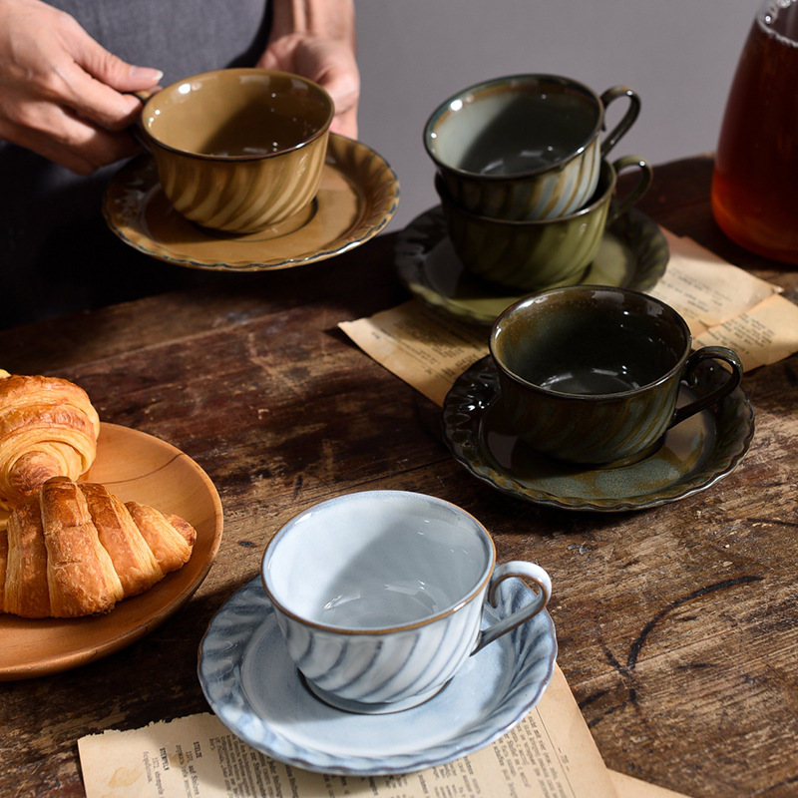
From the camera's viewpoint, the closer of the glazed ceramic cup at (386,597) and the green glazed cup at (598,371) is the glazed ceramic cup.
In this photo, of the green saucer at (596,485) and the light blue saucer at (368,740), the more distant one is the green saucer.
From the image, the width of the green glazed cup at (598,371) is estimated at 0.09 m.
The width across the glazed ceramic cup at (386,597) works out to 0.09 m.
